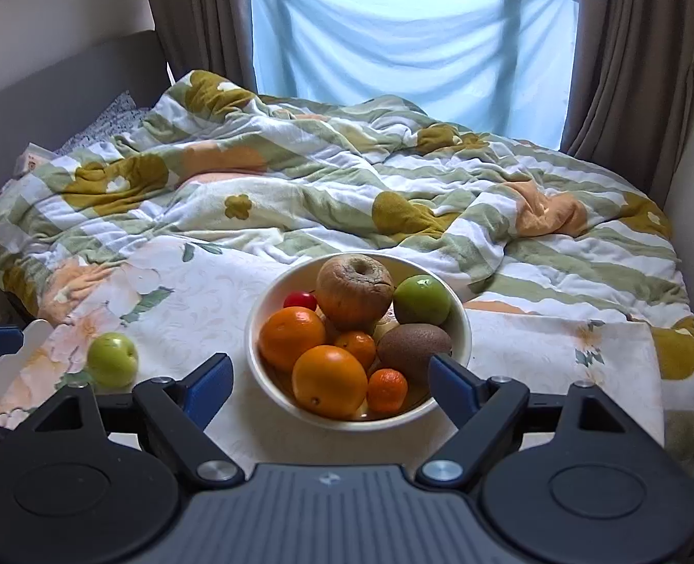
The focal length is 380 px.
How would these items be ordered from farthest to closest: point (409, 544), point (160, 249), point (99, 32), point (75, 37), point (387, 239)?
point (99, 32) > point (75, 37) > point (387, 239) > point (160, 249) > point (409, 544)

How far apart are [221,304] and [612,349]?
1.385 feet

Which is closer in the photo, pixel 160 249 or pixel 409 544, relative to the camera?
pixel 409 544

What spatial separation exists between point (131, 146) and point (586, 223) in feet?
4.160

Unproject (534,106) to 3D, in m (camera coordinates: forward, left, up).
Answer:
(1.222, -0.721, 0.657)

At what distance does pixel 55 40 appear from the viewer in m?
0.882

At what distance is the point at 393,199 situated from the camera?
2.510 feet

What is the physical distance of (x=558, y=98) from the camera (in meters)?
1.166

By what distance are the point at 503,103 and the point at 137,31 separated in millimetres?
1566

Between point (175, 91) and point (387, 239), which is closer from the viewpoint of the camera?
point (387, 239)

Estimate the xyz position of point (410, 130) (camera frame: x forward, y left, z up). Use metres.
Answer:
(1.060, -0.191, 0.443)

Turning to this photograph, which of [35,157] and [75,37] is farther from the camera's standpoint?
[75,37]

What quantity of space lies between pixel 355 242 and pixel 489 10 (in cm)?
105.0

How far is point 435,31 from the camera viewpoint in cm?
116.8

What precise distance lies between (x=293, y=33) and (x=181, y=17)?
48.7 centimetres

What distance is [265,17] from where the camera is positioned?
130.8 cm

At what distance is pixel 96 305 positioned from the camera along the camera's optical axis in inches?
15.23

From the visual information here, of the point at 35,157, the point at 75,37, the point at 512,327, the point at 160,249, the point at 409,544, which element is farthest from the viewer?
the point at 75,37

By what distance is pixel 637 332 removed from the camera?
1.086 feet

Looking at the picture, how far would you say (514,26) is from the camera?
3.433 feet

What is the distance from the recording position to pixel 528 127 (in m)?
1.284

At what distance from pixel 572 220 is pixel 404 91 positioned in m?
0.899

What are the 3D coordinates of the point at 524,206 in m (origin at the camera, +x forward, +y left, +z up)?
(0.769, -0.391, 0.163)
